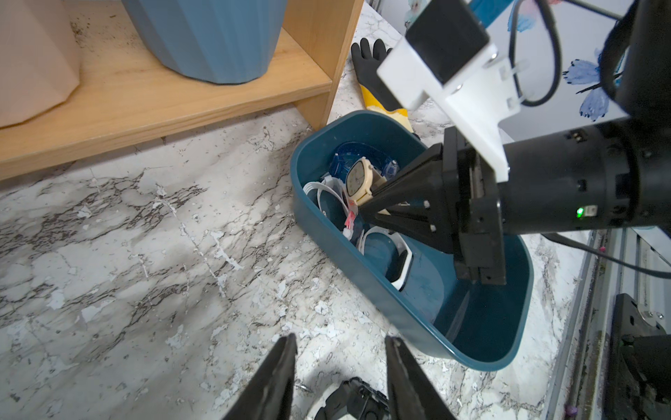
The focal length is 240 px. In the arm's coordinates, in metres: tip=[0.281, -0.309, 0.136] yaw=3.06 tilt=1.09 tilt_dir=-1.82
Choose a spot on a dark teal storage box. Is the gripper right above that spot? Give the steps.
Dark teal storage box: pixel (478, 314)
Where the gripper would land: (293, 365)
Gap right in the picture ≈ 0.186 m
Gap up in the picture ≈ 0.043 m
Picture right, in the arm's axes = (cos(yaw), sin(yaw)) = (cos(3.06), sin(3.06)) = (-0.997, 0.082)
Picture up, in the arm's axes = (-sin(yaw), cos(yaw)) = (-0.082, -0.997)
Move = gap right × picture right + gap up × picture up = 0.186 × (-0.997, 0.082) + 0.043 × (-0.082, -0.997) = (-0.189, -0.028) m
New position = tip + move = (0.281, -0.309) + (-0.189, -0.028) = (0.092, -0.337) m
Length of the move = √((-0.189)² + (-0.028)²) = 0.191 m
Lined up (within 0.02 m)? 0.191 ≥ 0.02, so no
